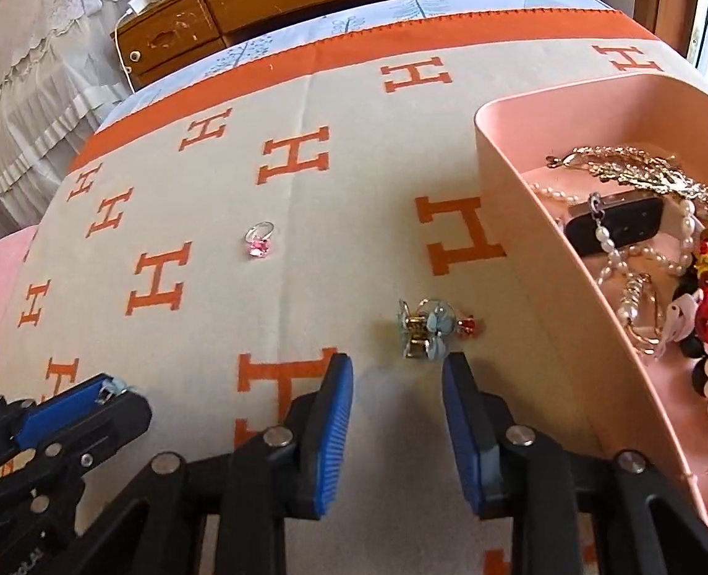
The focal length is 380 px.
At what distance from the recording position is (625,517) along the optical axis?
0.154 ft

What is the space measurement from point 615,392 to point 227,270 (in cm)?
17.3

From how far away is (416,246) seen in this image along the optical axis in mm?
160

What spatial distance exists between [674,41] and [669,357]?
0.82m

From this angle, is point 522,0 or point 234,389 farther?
point 522,0

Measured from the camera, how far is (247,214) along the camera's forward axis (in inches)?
7.94

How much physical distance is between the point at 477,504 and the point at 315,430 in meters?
0.04

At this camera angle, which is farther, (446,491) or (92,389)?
(92,389)

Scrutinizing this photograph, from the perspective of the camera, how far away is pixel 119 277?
212mm

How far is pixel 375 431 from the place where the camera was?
0.412ft

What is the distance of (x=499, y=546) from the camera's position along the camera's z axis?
0.09 meters

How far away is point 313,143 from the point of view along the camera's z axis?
22.0 centimetres

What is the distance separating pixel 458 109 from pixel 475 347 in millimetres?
148

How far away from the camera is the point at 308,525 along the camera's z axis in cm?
11.4

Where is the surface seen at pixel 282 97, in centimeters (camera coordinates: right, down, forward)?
(-5.9, -14.7, 26.6)

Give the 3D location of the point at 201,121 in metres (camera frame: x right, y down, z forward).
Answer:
(-0.137, -0.141, 0.289)

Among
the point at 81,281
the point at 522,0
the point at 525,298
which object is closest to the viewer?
the point at 525,298

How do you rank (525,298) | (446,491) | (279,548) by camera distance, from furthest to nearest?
1. (525,298)
2. (446,491)
3. (279,548)

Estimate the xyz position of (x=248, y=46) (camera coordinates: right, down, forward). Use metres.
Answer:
(-0.138, -0.290, 0.382)

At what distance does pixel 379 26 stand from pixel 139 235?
28.1 cm

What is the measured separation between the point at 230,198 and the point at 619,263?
205 mm

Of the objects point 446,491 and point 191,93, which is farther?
point 191,93

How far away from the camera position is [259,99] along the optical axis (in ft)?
0.91
